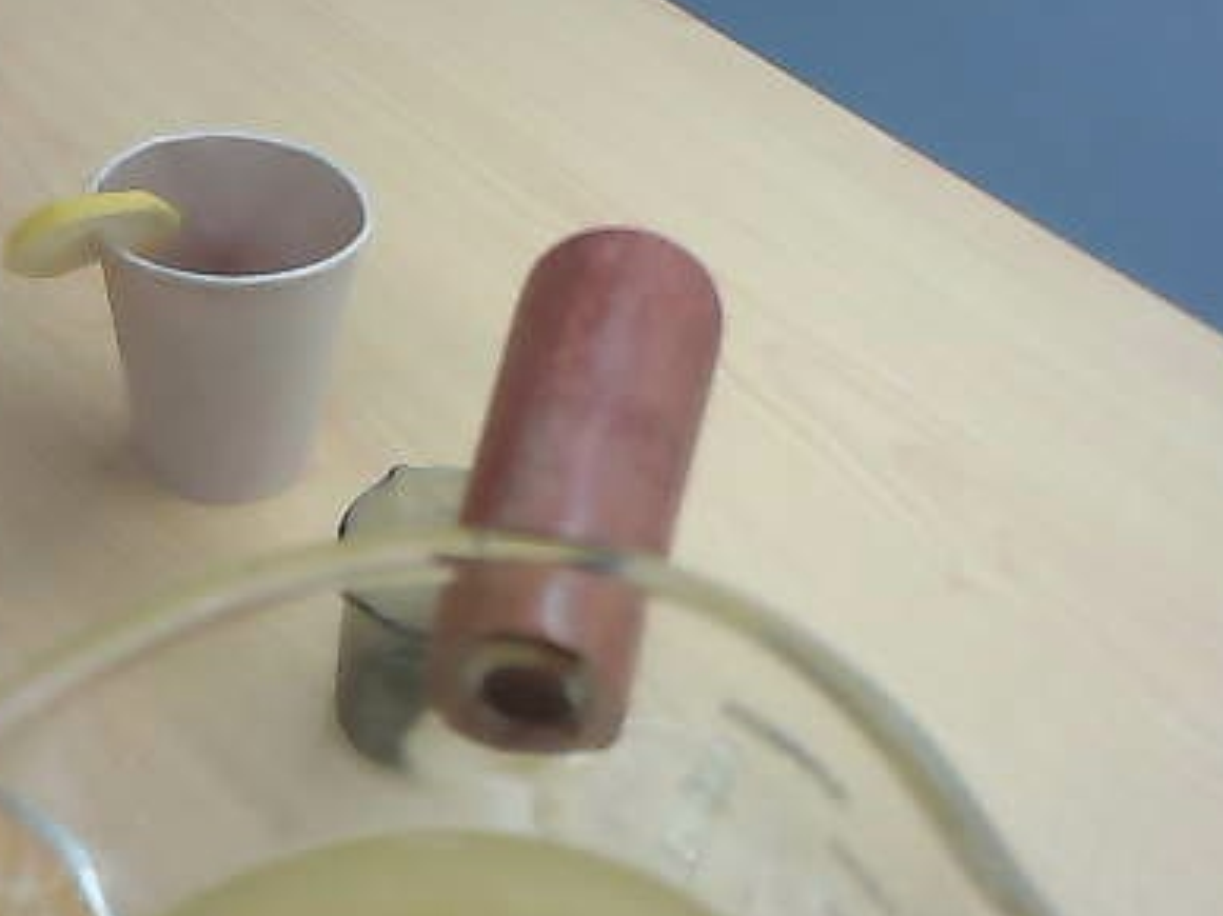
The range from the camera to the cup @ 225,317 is 385 mm.
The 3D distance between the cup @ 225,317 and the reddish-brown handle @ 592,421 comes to 300 mm.
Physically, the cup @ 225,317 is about 110 mm in length.
